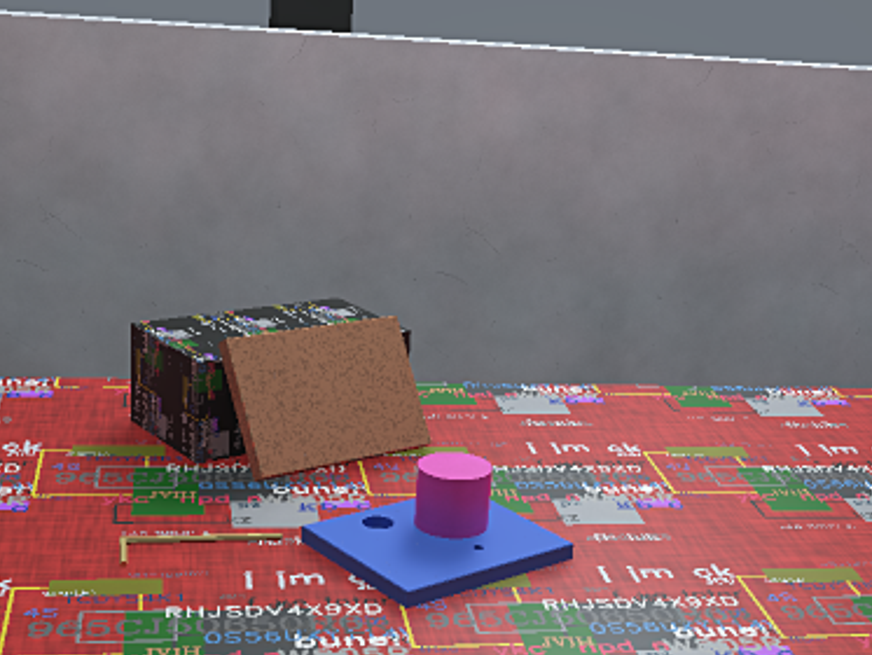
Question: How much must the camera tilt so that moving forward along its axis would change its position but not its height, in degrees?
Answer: 16°

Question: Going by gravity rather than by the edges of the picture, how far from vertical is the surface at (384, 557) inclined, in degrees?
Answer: 89°

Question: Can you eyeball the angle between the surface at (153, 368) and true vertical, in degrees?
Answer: 0°

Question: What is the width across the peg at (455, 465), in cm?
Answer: 3.6 cm

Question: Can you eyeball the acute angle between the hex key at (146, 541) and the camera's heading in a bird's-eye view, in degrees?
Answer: 78°

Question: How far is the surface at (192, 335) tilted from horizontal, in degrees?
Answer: 0°

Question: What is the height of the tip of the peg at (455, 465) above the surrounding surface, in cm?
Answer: 3.0 cm

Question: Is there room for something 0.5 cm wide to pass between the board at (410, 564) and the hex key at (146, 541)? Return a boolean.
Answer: true

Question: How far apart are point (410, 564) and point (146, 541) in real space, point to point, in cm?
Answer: 12.5 cm

